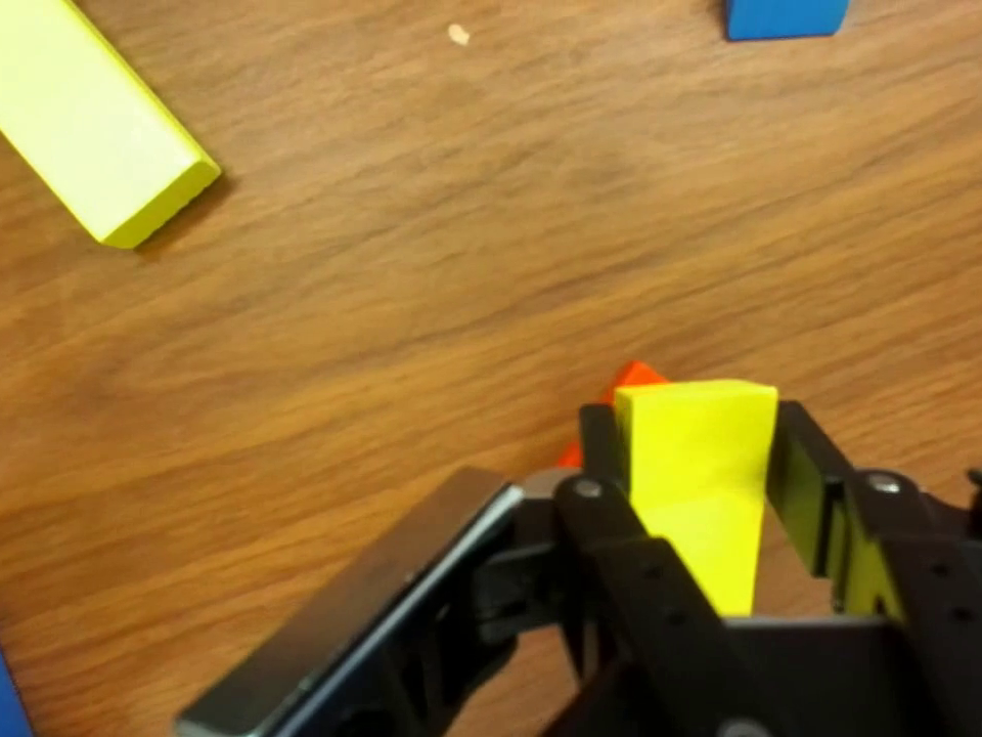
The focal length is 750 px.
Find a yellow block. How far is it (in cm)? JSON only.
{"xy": [49, 80], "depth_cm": 15.9}
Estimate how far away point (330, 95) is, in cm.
17.8
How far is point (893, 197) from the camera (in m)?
0.189
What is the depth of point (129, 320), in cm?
17.8
